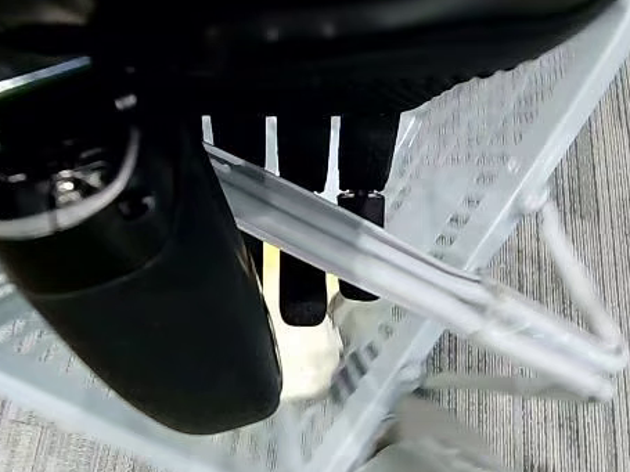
depth of point [155, 208]
[inches] Somewhere near 2.0 in.
depth of point [306, 249]
[inches] Somewhere near 4.2 in.
depth of point [522, 421]
[inches] Somewhere near 22.2 in.
depth of point [626, 89]
[inches] Somewhere near 27.4 in.
